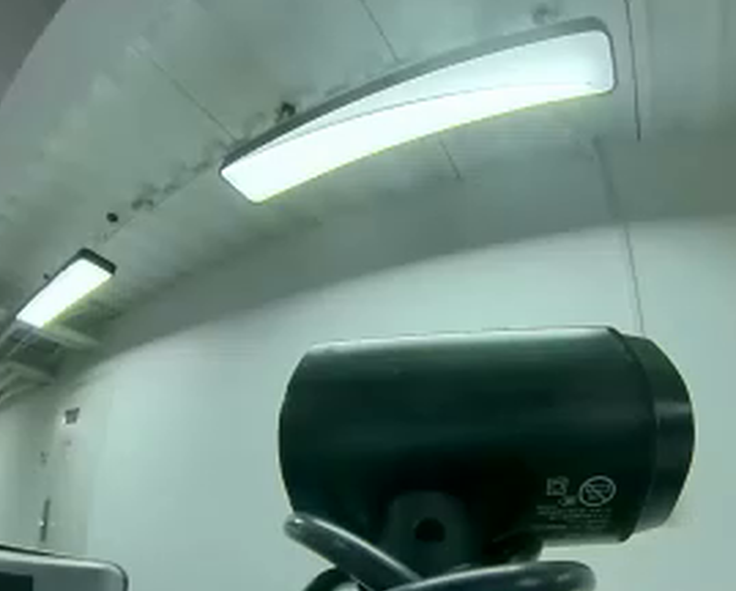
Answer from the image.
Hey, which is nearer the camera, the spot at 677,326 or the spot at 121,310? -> The spot at 677,326
